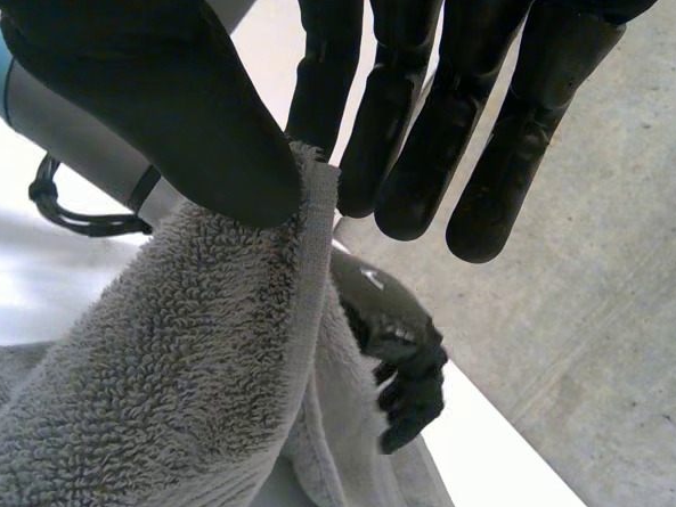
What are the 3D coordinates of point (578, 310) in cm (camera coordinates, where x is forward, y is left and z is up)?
(69.0, -37.2, -8.8)

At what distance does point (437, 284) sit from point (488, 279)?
0.346 feet

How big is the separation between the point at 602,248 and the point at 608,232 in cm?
2.6

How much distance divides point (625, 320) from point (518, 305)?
15.8 centimetres

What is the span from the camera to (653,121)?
66.6 cm

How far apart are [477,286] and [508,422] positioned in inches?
9.17

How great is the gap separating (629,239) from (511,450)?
356 mm

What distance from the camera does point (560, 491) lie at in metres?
0.627

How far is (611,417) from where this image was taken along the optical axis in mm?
633

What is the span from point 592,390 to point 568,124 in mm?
432

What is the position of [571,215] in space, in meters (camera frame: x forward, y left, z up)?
(0.724, -0.379, 0.061)

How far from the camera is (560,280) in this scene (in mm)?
716

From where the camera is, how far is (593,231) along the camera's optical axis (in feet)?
2.284

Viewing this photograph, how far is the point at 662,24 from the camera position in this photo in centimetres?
68.5

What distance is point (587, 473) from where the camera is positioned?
0.640 meters

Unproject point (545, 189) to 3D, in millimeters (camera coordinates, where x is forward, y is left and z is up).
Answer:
(762, -354, 109)

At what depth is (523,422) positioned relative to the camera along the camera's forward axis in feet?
2.341

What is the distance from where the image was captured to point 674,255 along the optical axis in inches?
24.35
